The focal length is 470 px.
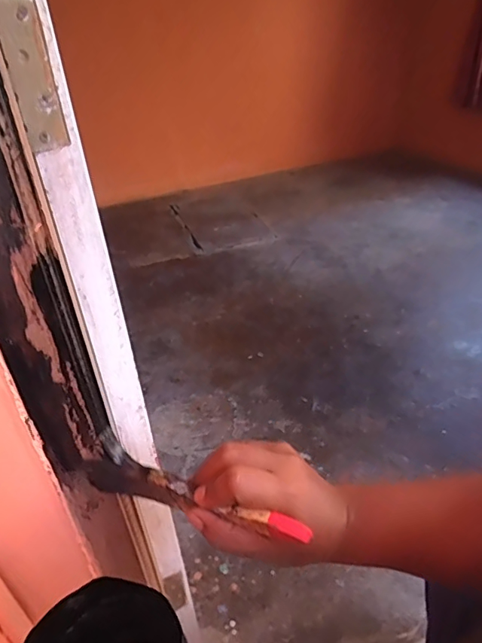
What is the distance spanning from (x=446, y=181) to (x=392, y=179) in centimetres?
30.1

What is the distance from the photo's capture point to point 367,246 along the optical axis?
6.827 ft

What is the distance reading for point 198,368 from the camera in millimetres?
1581

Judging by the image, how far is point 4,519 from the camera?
34.6cm

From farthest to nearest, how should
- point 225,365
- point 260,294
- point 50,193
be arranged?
1. point 260,294
2. point 225,365
3. point 50,193

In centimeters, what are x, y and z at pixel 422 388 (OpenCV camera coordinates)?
(55.4, 20.6, 142.6)

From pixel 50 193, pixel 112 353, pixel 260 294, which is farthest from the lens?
pixel 260 294

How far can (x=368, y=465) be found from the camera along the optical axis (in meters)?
1.188

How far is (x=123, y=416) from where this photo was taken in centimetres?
49.6

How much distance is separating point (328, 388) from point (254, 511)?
1141 mm

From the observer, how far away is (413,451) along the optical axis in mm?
1221

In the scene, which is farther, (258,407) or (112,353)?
(258,407)

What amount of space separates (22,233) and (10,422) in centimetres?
13.0

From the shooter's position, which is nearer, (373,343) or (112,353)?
(112,353)

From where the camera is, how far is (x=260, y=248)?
7.611ft

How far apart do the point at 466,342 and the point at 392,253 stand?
0.639 meters

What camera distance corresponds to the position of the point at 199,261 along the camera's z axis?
2168 mm

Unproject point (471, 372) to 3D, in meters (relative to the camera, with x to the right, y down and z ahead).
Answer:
(0.705, 0.155, 1.423)

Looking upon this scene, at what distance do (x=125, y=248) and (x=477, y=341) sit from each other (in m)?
1.636

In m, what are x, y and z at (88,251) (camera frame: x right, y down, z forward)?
(-0.131, -0.060, 0.400)

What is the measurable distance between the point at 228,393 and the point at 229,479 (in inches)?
46.09

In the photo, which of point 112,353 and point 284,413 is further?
point 284,413

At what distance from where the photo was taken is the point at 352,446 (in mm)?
1247
